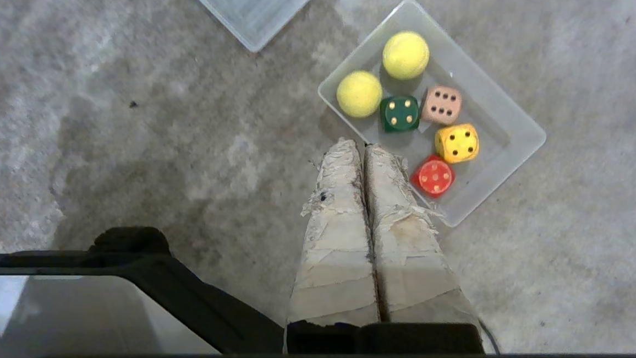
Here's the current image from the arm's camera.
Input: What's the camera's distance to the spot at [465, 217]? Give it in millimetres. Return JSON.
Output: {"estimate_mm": 537}
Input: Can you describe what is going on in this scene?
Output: A gripper with worn, tape-like coverings on its fingers reaches toward a clear plastic tray on a grey, stained surface. The tray holds coloured dice and a pair of yellow balls. Part of another plastic container shows at the top edge.
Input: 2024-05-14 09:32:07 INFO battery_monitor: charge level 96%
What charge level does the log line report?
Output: The log line reports a charge level of 96%.
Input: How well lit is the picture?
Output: Fairly bright and even.
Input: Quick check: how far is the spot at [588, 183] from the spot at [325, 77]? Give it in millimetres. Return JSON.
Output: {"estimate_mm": 431}
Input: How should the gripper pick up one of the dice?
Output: Grip it gently by opposite sides.
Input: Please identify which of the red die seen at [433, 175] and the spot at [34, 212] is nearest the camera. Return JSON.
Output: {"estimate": "red die seen at [433, 175]"}
